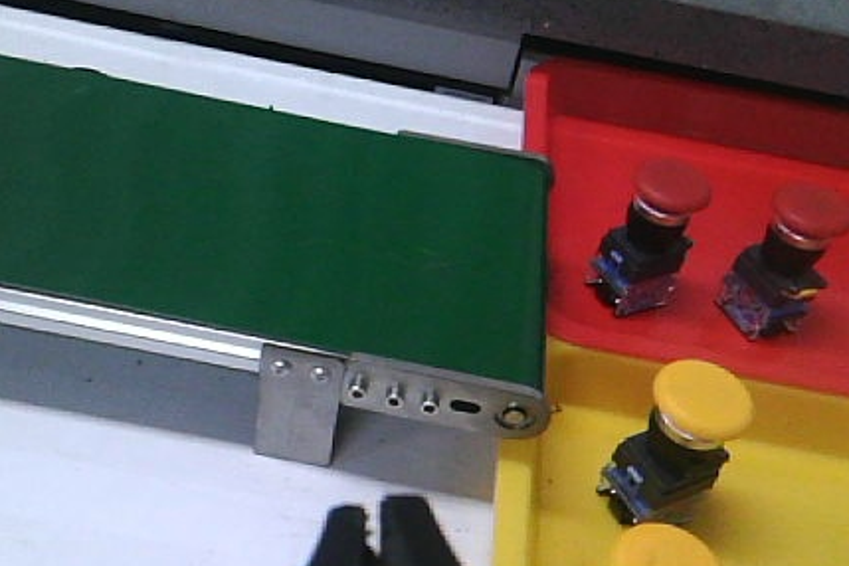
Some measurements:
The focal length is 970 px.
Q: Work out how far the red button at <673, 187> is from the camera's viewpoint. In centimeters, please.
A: 45.9
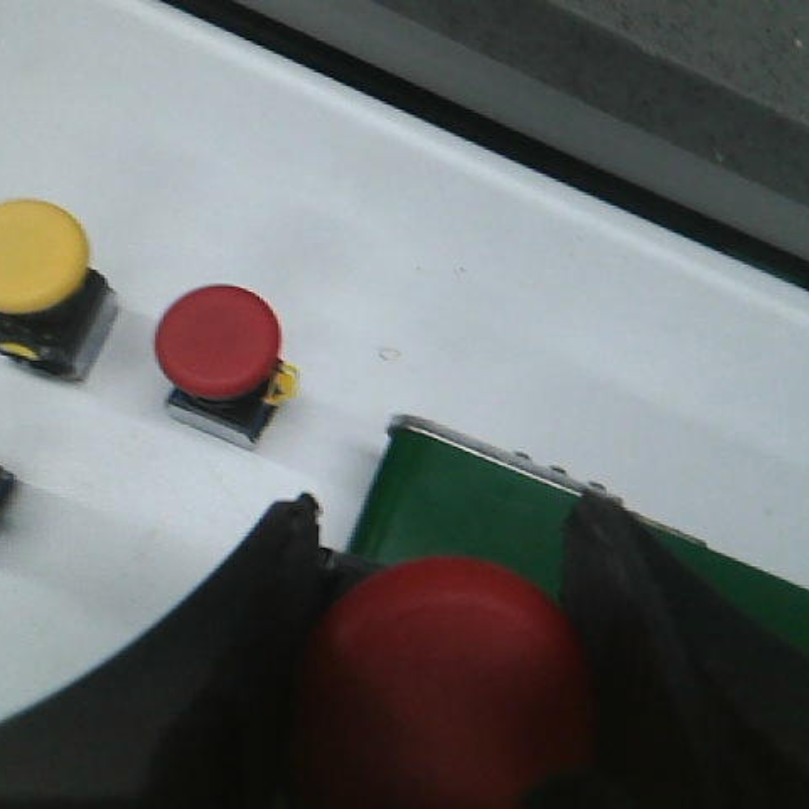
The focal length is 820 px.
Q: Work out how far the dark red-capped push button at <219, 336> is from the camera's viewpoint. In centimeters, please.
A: 26.0
